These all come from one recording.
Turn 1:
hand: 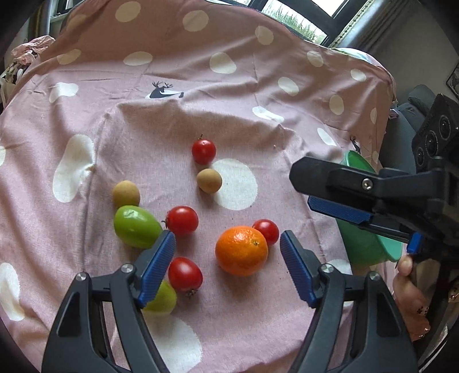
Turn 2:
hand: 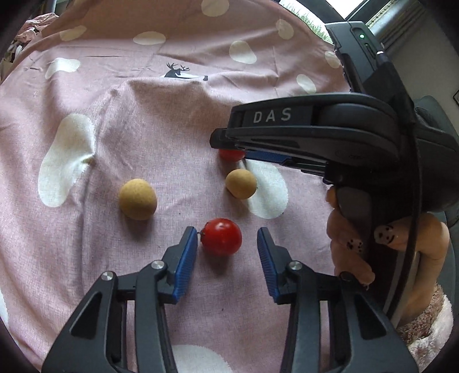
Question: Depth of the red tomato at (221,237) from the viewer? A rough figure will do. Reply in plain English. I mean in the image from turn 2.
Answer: I'd say 11 cm.

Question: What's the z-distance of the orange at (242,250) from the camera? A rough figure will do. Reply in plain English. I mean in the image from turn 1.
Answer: Looks like 13 cm.

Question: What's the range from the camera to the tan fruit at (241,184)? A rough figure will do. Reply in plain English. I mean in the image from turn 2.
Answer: Around 14 cm.

